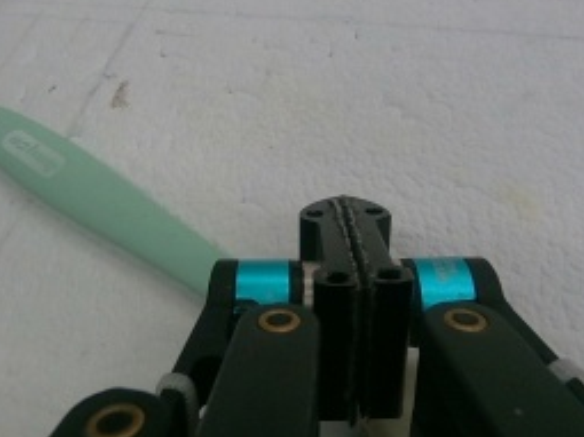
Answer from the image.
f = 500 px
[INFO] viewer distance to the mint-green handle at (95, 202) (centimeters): 13.1
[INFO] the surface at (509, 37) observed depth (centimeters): 14.5
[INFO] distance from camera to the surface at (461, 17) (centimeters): 15.1
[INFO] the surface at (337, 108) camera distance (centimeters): 14.0
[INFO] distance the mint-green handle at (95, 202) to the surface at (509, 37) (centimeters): 12.6
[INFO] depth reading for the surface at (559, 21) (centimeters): 14.5
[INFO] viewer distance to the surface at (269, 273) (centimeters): 8.4
